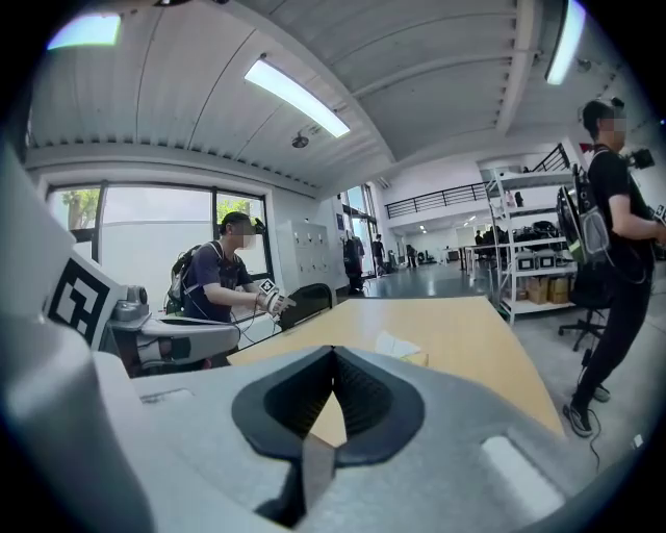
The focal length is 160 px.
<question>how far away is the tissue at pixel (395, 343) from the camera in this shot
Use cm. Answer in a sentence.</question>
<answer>The range from the camera to the tissue at pixel (395, 343) is 37 cm.</answer>
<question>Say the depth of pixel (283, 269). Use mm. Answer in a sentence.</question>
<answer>The distance from the camera to pixel (283, 269) is 2393 mm.</answer>
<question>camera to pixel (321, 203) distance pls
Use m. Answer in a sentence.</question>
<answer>Measured from the camera, pixel (321, 203) is 3.39 m away.</answer>
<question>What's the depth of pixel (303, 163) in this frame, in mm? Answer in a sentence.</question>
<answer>Pixel (303, 163) appears at a camera distance of 2276 mm.</answer>
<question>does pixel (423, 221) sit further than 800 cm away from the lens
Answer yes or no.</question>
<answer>No</answer>
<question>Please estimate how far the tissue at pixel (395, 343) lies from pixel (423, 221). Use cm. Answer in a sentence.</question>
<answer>As the crow flies, the tissue at pixel (395, 343) to pixel (423, 221) is 462 cm.</answer>
